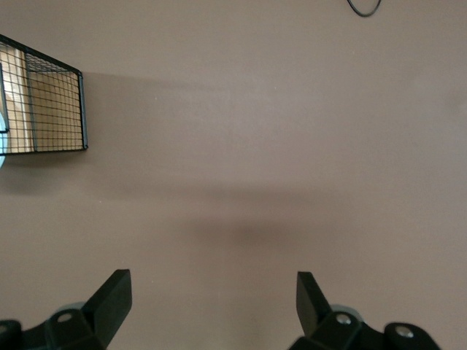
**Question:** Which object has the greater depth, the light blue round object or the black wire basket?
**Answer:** the black wire basket

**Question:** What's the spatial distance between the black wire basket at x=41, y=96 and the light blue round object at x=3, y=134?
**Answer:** about 6.8 inches

